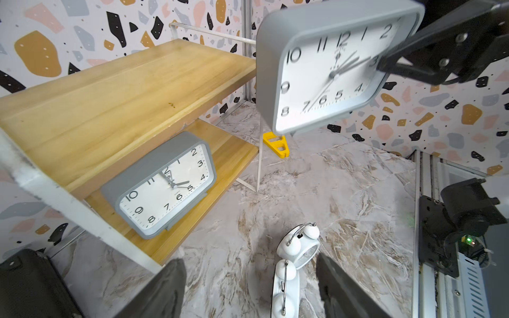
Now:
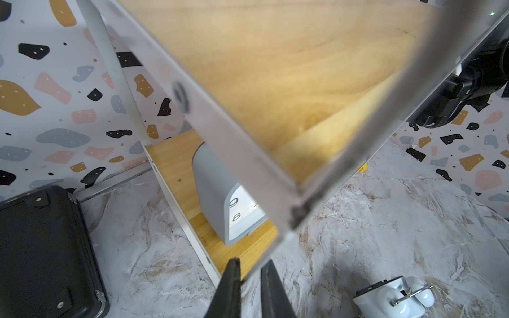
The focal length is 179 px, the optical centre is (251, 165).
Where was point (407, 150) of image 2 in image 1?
[328, 127]
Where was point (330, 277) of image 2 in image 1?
[264, 245]
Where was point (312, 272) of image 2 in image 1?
[250, 246]
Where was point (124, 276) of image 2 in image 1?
[98, 299]
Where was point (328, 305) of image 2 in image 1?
[264, 266]
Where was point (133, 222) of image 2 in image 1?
[99, 258]
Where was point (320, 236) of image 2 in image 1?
[255, 217]
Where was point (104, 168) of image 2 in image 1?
[67, 224]
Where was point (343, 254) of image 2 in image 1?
[274, 225]
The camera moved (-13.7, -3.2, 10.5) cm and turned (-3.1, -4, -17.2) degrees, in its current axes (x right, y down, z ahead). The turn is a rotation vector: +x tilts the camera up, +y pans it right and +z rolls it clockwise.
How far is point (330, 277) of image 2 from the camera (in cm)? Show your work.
In image 1: (264, 245)
Lens distortion: small, but non-square pixels can throw off triangulation
Depth by eye ≈ 33.1 cm
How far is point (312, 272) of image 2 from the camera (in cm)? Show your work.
In image 1: (250, 246)
Lens distortion: small, but non-square pixels can throw off triangulation
Depth by eye ≈ 33.2 cm
